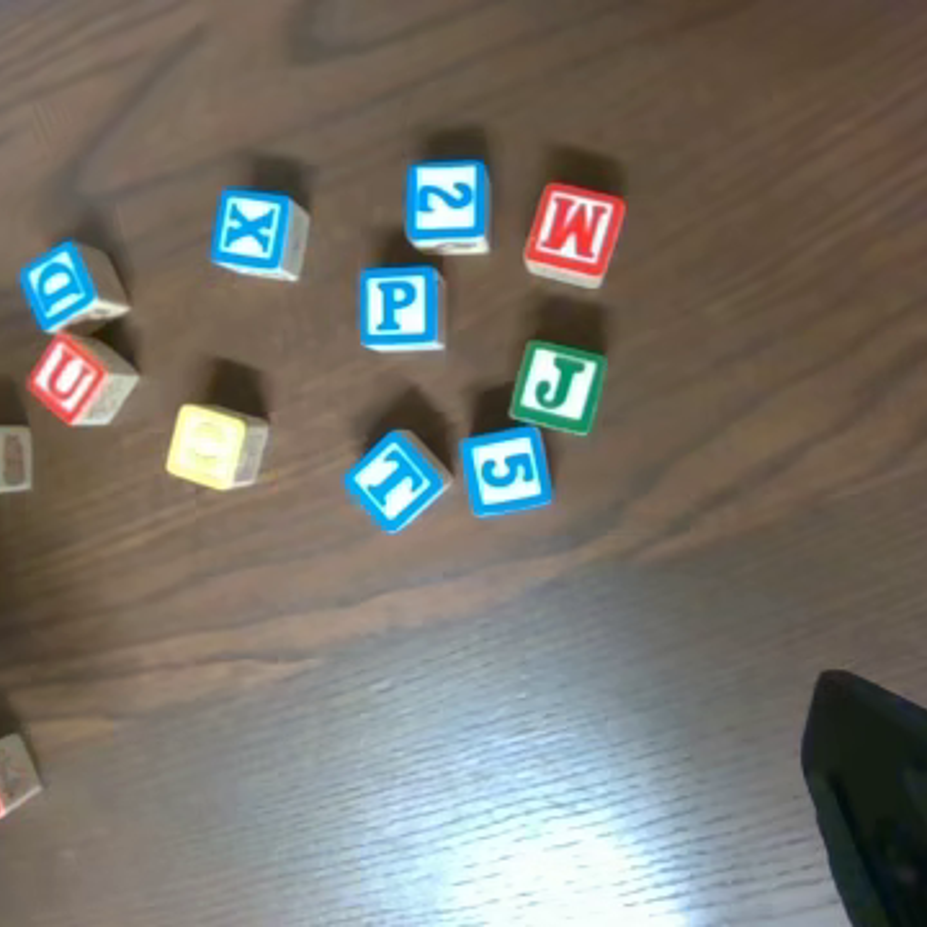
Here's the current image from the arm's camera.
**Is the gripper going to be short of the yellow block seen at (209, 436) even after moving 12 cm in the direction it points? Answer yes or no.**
yes

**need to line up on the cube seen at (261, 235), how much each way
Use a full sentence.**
The sideways and vertical offset from the gripper's axis to the cube seen at (261, 235) is 3.9 cm left and 1.3 cm up.

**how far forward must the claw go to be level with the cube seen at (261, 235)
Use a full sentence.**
Counting only the direction the gripper points, the cube seen at (261, 235) is ahead of the jaw tips by 27.4 cm.

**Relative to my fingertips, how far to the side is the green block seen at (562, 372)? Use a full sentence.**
Measured left/right from the fingertips, the green block seen at (562, 372) sits 7.7 cm right.

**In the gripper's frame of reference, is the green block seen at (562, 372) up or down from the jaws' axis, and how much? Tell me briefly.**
Move the gripper 2.9 cm down.

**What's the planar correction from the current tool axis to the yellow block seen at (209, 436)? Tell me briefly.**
Shift 6.1 cm left and 6.5 cm down.

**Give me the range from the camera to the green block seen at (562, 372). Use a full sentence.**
Along the camera's viewing axis, the green block seen at (562, 372) is 31.3 cm out.

